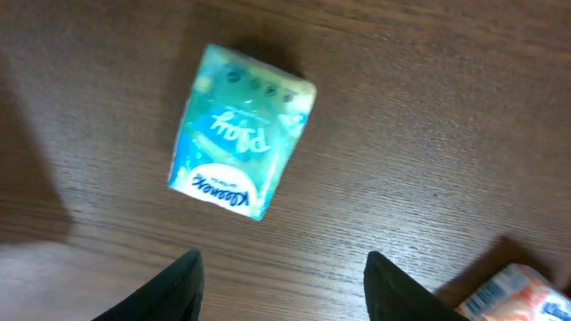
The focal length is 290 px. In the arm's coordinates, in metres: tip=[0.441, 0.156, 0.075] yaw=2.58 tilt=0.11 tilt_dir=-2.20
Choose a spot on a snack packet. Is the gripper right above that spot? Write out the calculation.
Snack packet: at (516, 297)
Spot straight below the gripper: (282, 175)
Gap right in the image ~ 0.147 m
Gap up in the image ~ -0.075 m
Image right, in the arm's axes = (cos(yaw), sin(yaw)) = (cos(2.58), sin(2.58)) = (-0.846, 0.533)
Image up, in the arm's axes = (-sin(yaw), cos(yaw)) = (-0.533, -0.846)
Move = gap right * image right + gap up * image up = 0.147 * (-0.846, 0.533) + (-0.075) * (-0.533, -0.846) = (-0.084, 0.142) m
Target = tip + move = (0.441, 0.156) + (-0.084, 0.142) = (0.357, 0.298) m
Distance to move = sqrt((-0.084)**2 + 0.142**2) = 0.165 m
Lined up (within 0.02 m)? 0.165 >= 0.02, so no
